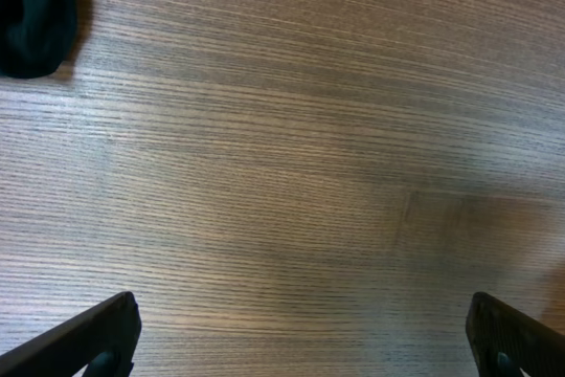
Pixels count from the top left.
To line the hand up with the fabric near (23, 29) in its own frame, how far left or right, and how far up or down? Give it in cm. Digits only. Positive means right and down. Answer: (-10.9, -7.0)
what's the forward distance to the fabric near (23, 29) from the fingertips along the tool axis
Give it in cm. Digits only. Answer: 7.3
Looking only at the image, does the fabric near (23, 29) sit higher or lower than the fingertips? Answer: higher
